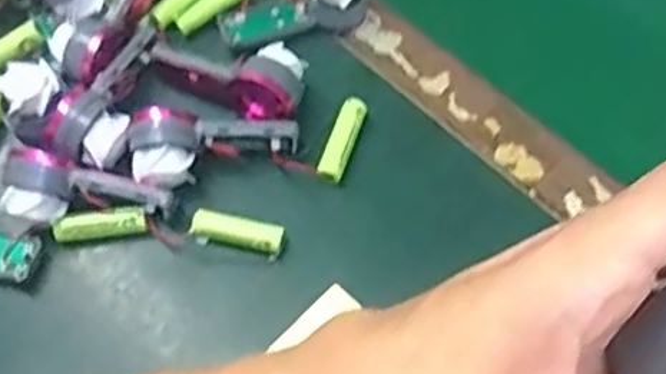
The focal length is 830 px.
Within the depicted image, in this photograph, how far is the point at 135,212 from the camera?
0.452 meters

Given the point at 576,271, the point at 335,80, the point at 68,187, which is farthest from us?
the point at 335,80

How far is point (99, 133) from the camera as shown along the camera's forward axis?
0.461 meters

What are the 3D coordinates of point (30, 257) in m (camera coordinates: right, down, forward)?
(-0.161, 0.037, 0.445)

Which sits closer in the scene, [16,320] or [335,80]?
[16,320]

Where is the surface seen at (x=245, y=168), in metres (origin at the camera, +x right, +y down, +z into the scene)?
(-0.050, -0.011, 0.474)

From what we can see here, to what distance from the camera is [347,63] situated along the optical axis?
50.4cm

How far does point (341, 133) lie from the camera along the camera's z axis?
1.554 feet

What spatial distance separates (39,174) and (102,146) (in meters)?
0.038

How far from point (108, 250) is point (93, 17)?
13.8 cm

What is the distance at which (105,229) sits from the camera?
45.3 cm

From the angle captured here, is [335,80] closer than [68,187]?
No

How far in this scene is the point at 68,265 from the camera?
46.0 cm

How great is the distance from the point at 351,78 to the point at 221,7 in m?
0.094

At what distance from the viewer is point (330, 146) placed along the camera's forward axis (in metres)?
0.468

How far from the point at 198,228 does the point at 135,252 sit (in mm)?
39

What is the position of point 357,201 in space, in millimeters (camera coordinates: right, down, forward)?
(14, 8, 466)

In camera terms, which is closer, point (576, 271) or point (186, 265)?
point (576, 271)

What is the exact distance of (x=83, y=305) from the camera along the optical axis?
44.2 cm

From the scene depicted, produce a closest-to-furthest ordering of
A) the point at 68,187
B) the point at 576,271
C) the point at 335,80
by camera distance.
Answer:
the point at 576,271, the point at 68,187, the point at 335,80

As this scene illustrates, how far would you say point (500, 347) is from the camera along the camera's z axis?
19.7cm

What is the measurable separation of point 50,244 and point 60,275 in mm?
18

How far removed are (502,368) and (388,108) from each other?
304 mm
